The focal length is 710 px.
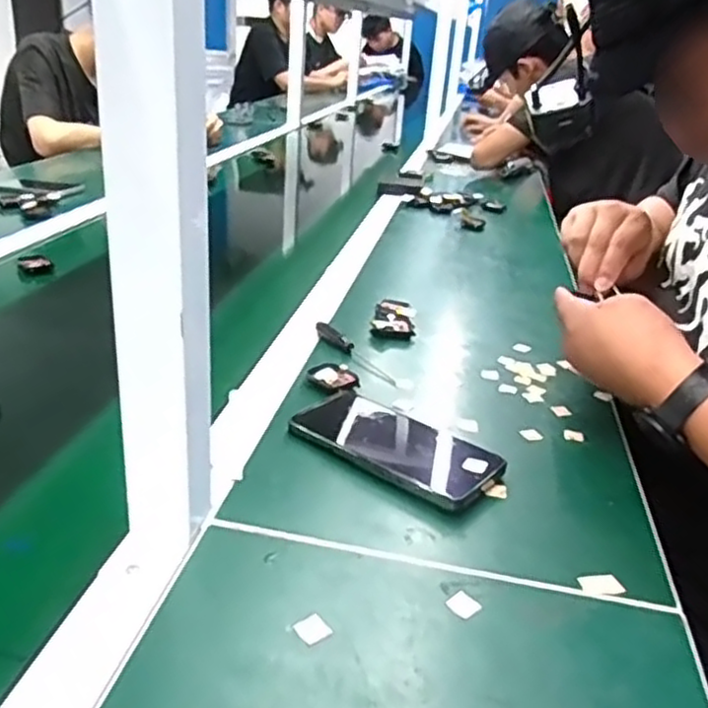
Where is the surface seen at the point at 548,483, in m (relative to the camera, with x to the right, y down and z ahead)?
(0.151, 0.100, 0.550)

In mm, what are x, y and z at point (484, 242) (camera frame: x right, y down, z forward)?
(220, -189, 1200)

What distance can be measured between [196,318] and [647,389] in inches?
13.81

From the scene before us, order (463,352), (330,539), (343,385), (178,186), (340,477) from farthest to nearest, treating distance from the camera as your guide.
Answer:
1. (463,352)
2. (343,385)
3. (340,477)
4. (330,539)
5. (178,186)

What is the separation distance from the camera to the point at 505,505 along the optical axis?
519 mm

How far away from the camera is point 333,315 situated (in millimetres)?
789

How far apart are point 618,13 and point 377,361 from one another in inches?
14.45

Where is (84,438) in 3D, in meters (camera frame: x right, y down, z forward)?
(-0.220, 0.069, 0.582)

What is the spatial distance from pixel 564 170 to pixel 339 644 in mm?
1499

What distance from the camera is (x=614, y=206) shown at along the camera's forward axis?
27.29 inches

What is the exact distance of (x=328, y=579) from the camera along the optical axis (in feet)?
1.415

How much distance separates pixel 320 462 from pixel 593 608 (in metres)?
0.214

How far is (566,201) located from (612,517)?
1.352 metres

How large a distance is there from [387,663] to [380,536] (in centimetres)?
10.4

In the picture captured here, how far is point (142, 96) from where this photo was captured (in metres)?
0.335

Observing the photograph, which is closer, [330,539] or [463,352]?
[330,539]

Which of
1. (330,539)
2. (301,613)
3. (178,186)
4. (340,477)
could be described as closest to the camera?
(178,186)

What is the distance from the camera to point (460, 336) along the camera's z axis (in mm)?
789

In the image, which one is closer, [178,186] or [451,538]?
[178,186]

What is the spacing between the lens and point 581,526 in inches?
19.66

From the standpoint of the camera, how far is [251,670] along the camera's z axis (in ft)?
1.209

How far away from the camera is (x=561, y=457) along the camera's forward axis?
1.926ft
